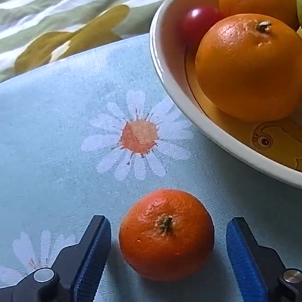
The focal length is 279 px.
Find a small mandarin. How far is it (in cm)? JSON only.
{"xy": [166, 247], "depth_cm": 9.7}
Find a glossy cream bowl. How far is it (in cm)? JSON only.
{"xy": [171, 69], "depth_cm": 13.5}
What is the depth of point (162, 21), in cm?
15.3
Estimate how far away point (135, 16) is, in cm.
47.9
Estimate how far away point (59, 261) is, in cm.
8.3
